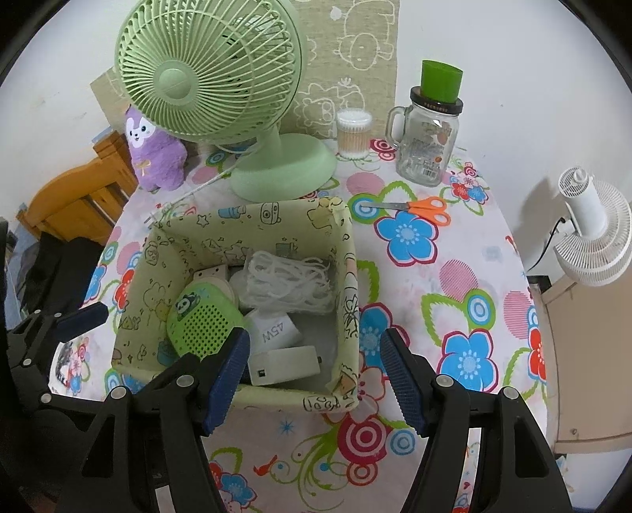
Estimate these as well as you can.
[request] Looking at this photo, what's the depth of the point at (444, 245)? I need it in cm. Roughly is fine.
[reply] 27cm
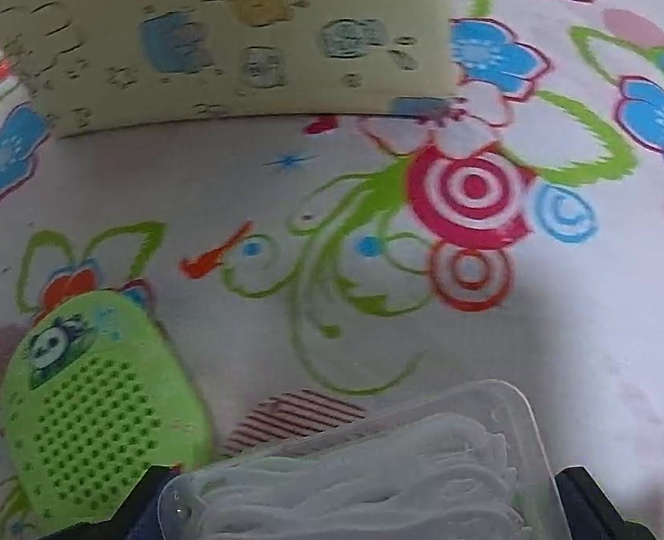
[request] Looking at this photo, what's the depth of the point at (257, 48)? I need it in cm. Roughly is fine.
[reply] 17cm
